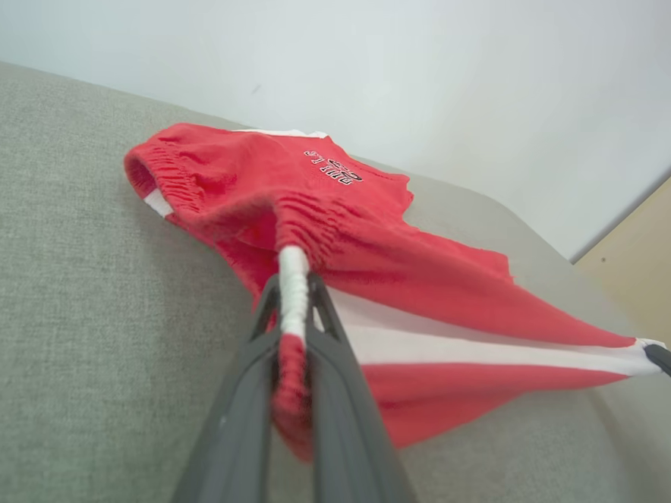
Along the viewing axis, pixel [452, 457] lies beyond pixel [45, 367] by 73 millimeters.
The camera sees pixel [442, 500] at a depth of 168 millimeters.
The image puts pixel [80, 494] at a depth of 99 millimeters.
